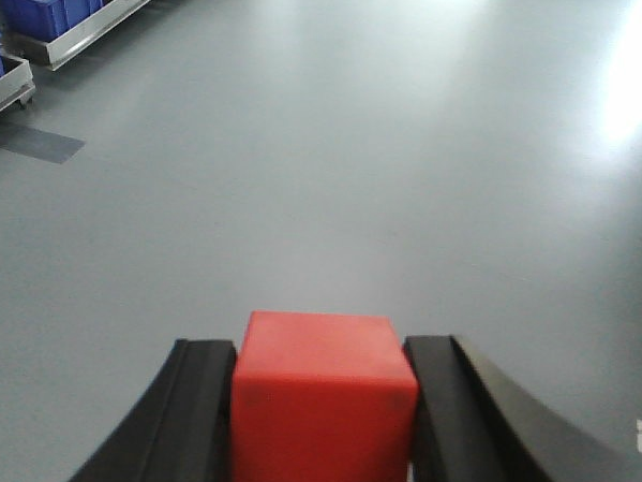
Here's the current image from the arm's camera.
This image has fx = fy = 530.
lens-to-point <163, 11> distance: 2.64 m.
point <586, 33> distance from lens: 2.36 m.
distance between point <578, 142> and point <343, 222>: 0.89 m.
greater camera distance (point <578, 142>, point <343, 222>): Point <578, 142>.
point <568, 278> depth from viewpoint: 1.40 m.
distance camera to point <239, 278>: 1.42 m.
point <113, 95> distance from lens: 2.09 m.
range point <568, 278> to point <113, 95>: 1.76 m.
